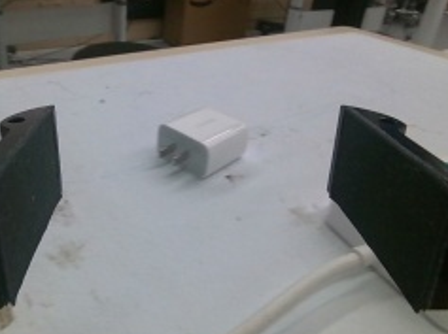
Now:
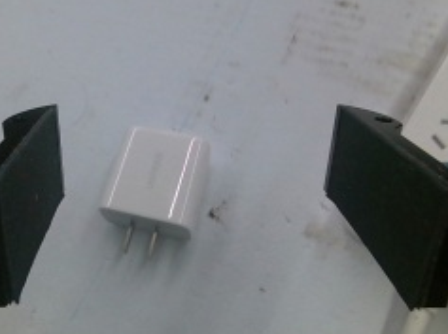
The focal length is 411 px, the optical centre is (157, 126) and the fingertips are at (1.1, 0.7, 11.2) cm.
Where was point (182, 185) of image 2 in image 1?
[219, 137]
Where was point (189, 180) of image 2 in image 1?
[224, 138]
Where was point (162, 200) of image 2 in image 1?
[202, 135]
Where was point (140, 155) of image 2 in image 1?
[201, 115]
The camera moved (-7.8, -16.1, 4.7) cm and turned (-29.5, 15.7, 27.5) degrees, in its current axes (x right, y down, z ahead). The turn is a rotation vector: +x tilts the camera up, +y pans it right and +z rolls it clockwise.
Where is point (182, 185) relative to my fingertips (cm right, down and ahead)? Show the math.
Same point in image 1: (219, 137)
Lens distortion: small
With the camera's turn undone = (219, 137) rotated by (29.5, -15.7, -27.5) degrees = (50, -91)
Disparity in y = -91 - 185 = -276 px
Pixels from centre = -91 - 126 = -217 px
Depth = (focal length × move down - pixels from centre × move ahead) / disparity = (411 × (-16.1) - (-217) × 4.7) / (-276) = (-6617.1 - (-1019.9)) / (-276) = -5597.2 / (-276) = 20.3 cm
Right of the camera = (x - centre x) × depth / focal length = (182 - 157) × 20.3 / 411 = 1.2 cm
Down from the camera = (y - centre y) × depth / focal length = (185 - 126) × 20.3 / 411 = 2.9 cm
From the fingertips = (right, down, depth) - fingertips = (1.2, 2.9, 20.3) - (1.1, 0.7, 11.2) = (0.1, 2.2, 9.1) cm
Is that point where the fingertips would close? no
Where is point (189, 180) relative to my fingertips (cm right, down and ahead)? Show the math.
Same point in image 1: (224, 138)
Lens distortion: small
With the camera's turn undone = (224, 138) rotated by (29.5, -15.7, -27.5) degrees = (55, -92)
Disparity in y = -92 - 180 = -272 px
Pixels from centre = -92 - 126 = -218 px
Depth = (focal length × move down - pixels from centre × move ahead) / disparity = (411 × (-16.1) - (-218) × 4.7) / (-272) = (-6617.1 - (-1024.6)) / (-272) = -5592.5 / (-272) = 20.6 cm
Right of the camera = (x - centre x) × depth / focal length = (189 - 157) × 20.6 / 411 = 1.6 cm
Down from the camera = (y - centre y) × depth / focal length = (180 - 126) × 20.6 / 411 = 2.7 cm
From the fingertips = (right, down, depth) - fingertips = (1.6, 2.7, 20.6) - (1.1, 0.7, 11.2) = (0.5, 2.0, 9.4) cm
Is that point where the fingertips would close? no
